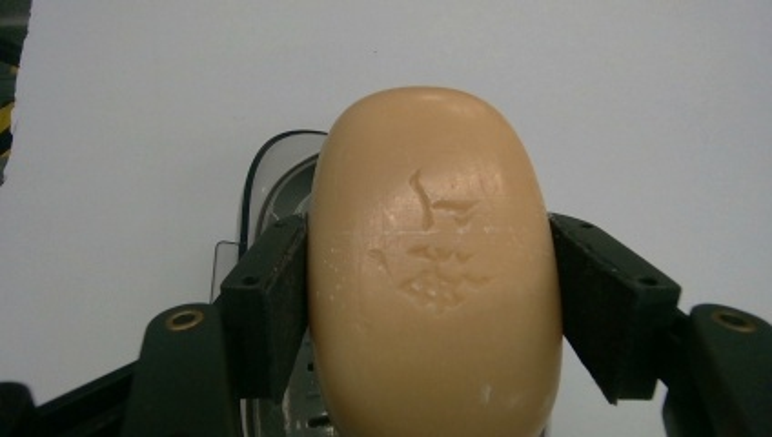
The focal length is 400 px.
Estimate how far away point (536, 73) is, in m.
0.26
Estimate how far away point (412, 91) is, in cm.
9.6
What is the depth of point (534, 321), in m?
0.08
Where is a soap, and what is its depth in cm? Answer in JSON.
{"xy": [436, 295], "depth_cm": 7.7}
